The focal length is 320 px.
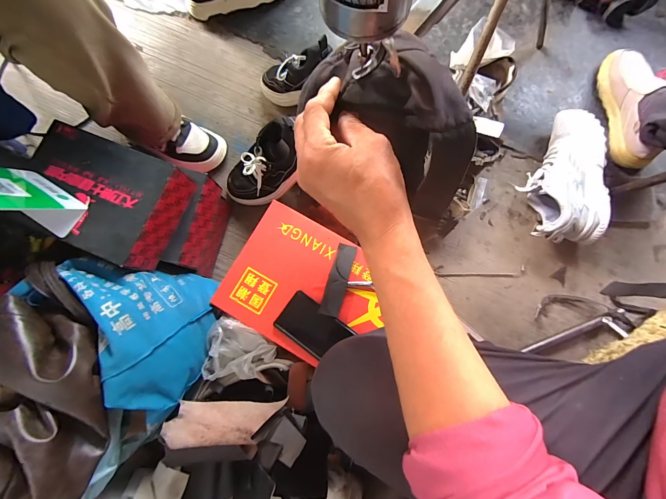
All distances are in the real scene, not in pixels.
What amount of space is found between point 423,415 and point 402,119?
0.239m

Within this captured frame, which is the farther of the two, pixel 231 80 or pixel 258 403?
pixel 231 80

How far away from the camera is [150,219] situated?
0.476 m

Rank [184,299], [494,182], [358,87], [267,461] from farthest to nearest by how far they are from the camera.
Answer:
[494,182] → [184,299] → [267,461] → [358,87]

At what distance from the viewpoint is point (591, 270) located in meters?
0.675

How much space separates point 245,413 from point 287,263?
24.7cm

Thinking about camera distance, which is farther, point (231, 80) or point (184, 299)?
point (231, 80)

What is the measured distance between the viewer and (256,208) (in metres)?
0.709

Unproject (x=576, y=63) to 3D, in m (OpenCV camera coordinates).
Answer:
(0.563, -0.430, 0.741)

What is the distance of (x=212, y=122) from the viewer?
74.7cm

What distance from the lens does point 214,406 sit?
19.01 inches

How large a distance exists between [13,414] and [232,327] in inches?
10.31

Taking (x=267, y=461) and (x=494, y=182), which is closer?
(x=267, y=461)

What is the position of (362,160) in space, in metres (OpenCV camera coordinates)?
(0.023, -0.070, 0.252)

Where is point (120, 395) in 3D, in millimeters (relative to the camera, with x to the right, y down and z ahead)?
(-271, 187, 408)

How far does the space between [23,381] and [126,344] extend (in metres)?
0.101

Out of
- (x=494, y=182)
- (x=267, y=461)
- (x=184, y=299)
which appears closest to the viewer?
(x=267, y=461)

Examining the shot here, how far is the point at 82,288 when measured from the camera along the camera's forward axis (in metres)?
0.422

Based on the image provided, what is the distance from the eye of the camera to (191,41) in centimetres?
77.2

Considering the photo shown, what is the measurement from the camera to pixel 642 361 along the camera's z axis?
328 mm

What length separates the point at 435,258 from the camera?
69.0 cm

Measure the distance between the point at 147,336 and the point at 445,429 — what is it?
40.3 cm

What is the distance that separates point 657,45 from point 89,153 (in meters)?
1.181
